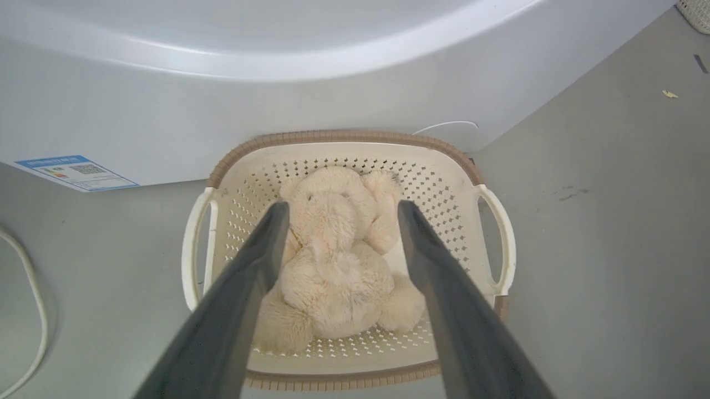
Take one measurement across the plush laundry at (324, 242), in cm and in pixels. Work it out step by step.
Physical span ≈ 19.7 cm
Edges: (312, 170), (341, 337)
Span in pixels = √((341 - 312)² + (337 - 170)²) = 169 px
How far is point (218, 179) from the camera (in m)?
0.269
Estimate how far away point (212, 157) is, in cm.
32.5
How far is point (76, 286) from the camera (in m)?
0.358
